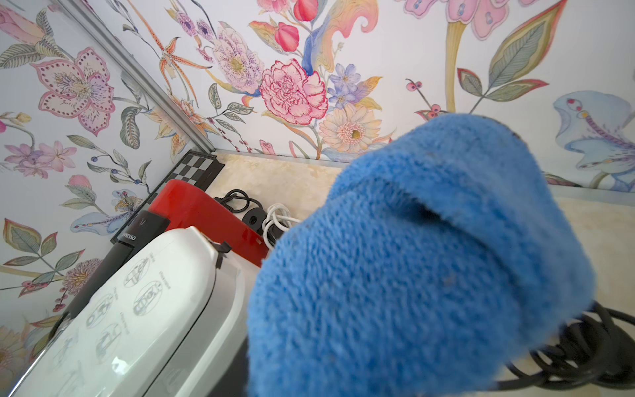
Operator: How much distance separates the camera from the point at (231, 287) (cm)?
Robot: 18.3 cm.
Operator: Out of the point at (191, 62) and the point at (244, 128), which one is the farther away?
Robot: The point at (244, 128).
Operator: Depth to the point at (100, 153), please. I need it in cm.
Robot: 56.2 cm.
Operator: Compute the depth of the point at (484, 14) in camera coordinates. I need it in cm.
Robot: 22.8 cm.
Operator: Could you estimate how far the point at (257, 118) is from the camera (cm)?
Robot: 53.2 cm.
Operator: How far back from the lens is the point at (93, 119) (cm)?
Robot: 54.1 cm.
Operator: If you measured straight from the point at (257, 118) to the point at (191, 62) with a ruler, what would you get (cm)?
Robot: 17.0 cm.
Operator: how far apart the point at (244, 128) and the point at (93, 119)
I need it in cm.
Robot: 35.8 cm.
